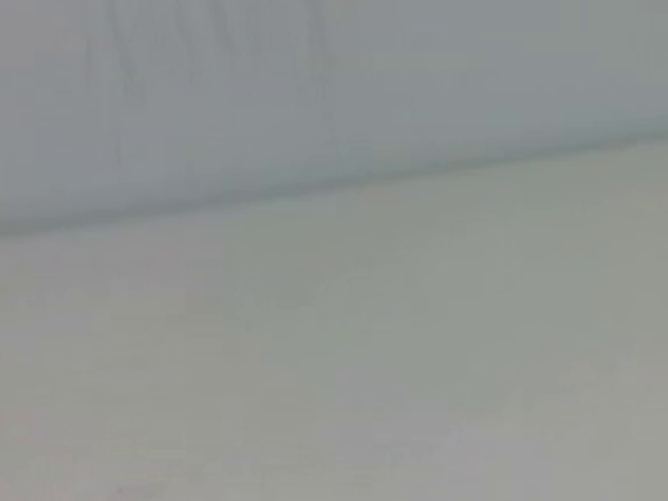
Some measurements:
<question>Find the distance between the point at <50, 263> and the camera. (in m) Use a full sentence.</question>
<answer>The distance between the lens and the point at <50, 263> is 0.760 m.</answer>
<question>Depth to the point at <64, 40>, please. (in m) Use a full sentence.</question>
<answer>In this image, the depth of the point at <64, 40> is roughly 0.712 m.</answer>
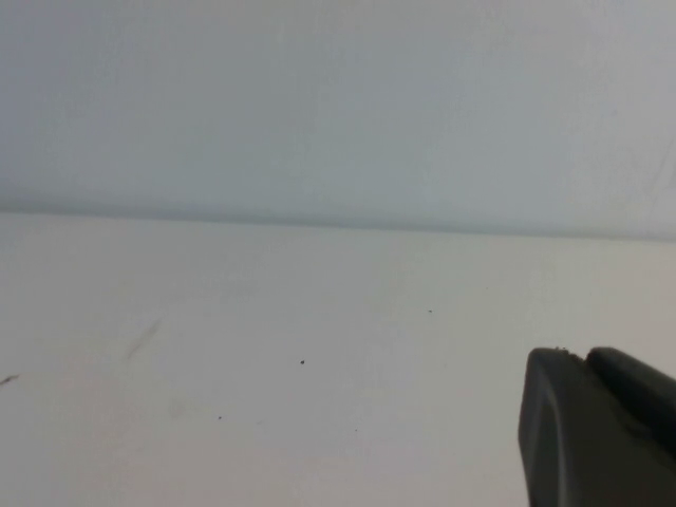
<question>Find the distance between the point at <338, 256> and the camera. (in m) Use a full sentence.</question>
<answer>The distance between the lens and the point at <338, 256> is 0.642 m.</answer>
<question>Depth to the point at <82, 154>, please. (in m) Use a full sentence.</question>
<answer>In this image, the depth of the point at <82, 154> is roughly 0.678 m.</answer>
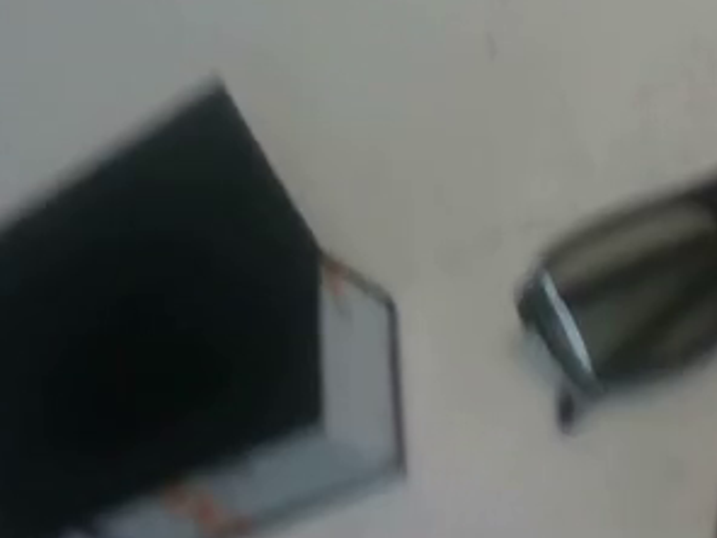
<question>Find the distance between the point at <473, 519> and the camera. (in m) Use a full sentence.</question>
<answer>The distance between the lens and the point at <473, 519> is 0.418 m.</answer>
<question>Depth to the point at <170, 170>, please. (in m) Use a full sentence.</question>
<answer>In this image, the depth of the point at <170, 170> is roughly 0.477 m.</answer>
